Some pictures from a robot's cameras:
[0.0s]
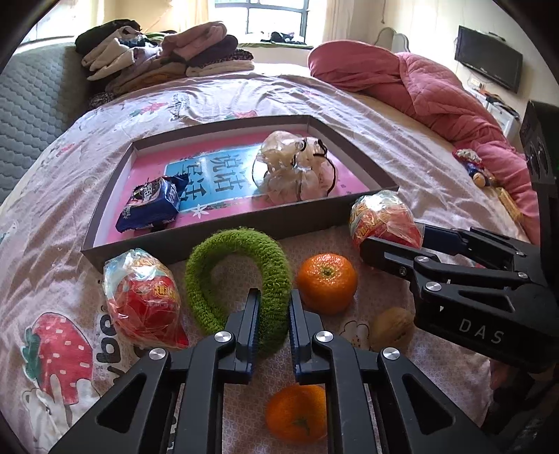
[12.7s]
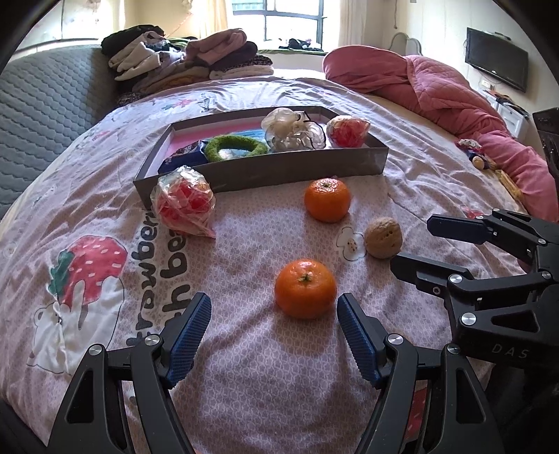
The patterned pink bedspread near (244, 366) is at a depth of 10.6 cm.
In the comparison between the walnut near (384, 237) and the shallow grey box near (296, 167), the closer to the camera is the walnut.
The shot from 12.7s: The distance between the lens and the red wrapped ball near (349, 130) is 23.6 cm.
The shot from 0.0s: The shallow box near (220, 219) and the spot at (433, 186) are 31.3 cm apart.
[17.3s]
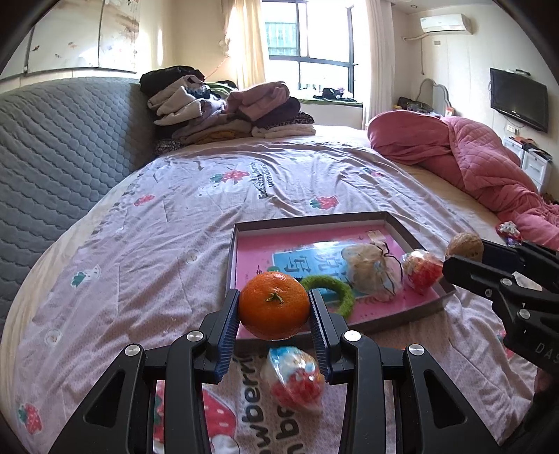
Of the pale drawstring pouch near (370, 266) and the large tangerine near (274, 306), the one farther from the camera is the pale drawstring pouch.
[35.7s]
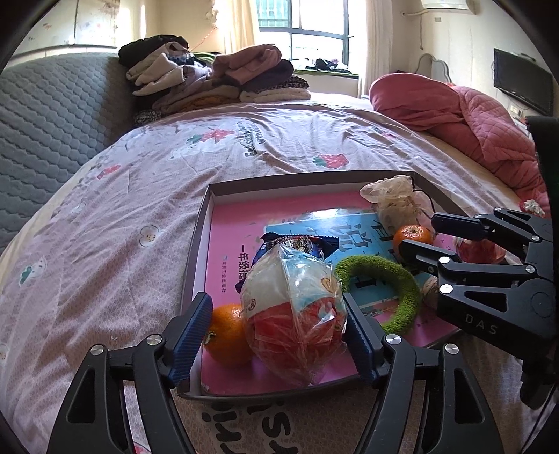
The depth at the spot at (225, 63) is 82.4 cm.
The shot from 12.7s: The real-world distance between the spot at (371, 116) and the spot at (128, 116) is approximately 76.0 cm.
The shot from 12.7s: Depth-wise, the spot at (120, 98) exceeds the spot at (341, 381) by 73.9 cm.
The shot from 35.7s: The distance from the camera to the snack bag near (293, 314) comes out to 8.6 cm.
